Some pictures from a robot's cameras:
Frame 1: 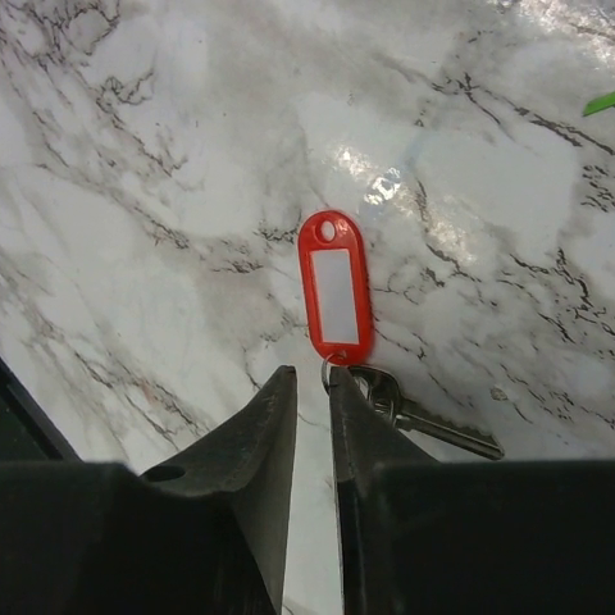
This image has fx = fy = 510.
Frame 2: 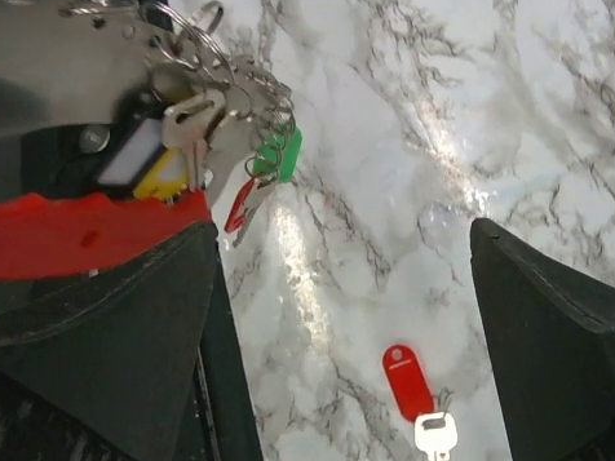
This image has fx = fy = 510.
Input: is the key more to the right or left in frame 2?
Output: right
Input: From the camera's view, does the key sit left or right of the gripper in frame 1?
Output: right
